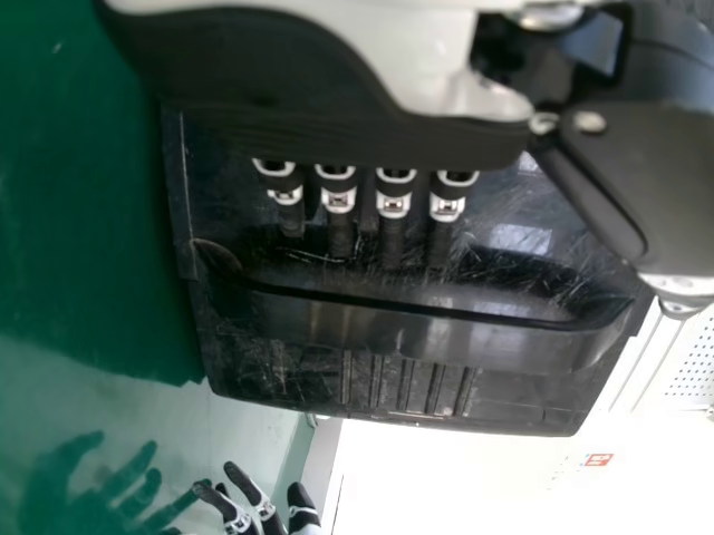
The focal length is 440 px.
Status: wrist motor running normally, joint temperature 13 °C.
Input: Would you please tell me what the robotic hand at the top seems to be touching or reaching over?
Output: A glossy black plastic object
Input: Given 100 centimetres, is the point at (438, 504) nearer the camera than that? True or false?
Output: True.
Input: Could you please tell me what joint temperature the status message reports?
Output: 13 °C
Input: What depth does the camera see the point at (157, 243) at, in centimeters? Tell me briefly.
Output: Around 19.9 centimetres.
Input: Could you please describe the overall scene in this photo?
Output: A black and white robotic hand reaches over a scuffed, glossy black plastic object with a curved ridge and raised ribs. There is a dark green surface on the left and a bright white area at the lower right. The fingers of another robotic hand, along with a hand-shaped shadow or reflection, appear near the bottom left.
Input: Measure how far the point at (223, 193) and the oven handle at (414, 329) are from each other. Measure in centimeters. Tell me briefly.
Output: Somewhere around 9.8 centimetres.
Input: Is the oven handle at (414, 329) more than 10 centimetres from where the picture was taken? True or false?
Output: True.
Input: Could you kindly comment on the exposure in the lower right of the picture?
Output: Very bright and overexposed
